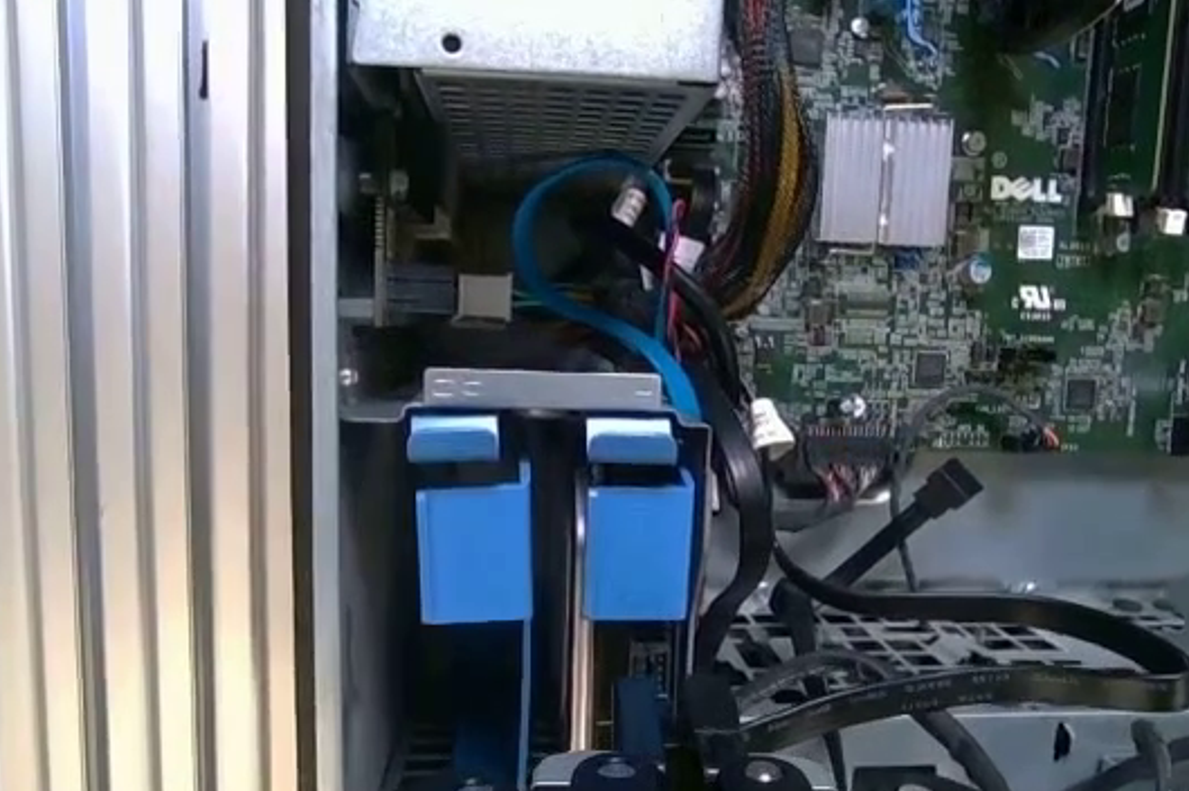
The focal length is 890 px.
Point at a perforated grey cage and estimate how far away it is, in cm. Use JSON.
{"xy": [554, 16], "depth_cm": 14.7}
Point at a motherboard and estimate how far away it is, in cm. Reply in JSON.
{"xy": [1086, 282], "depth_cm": 31.2}
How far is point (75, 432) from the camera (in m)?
0.30
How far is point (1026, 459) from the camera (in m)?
0.33
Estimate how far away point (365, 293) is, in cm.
17.1
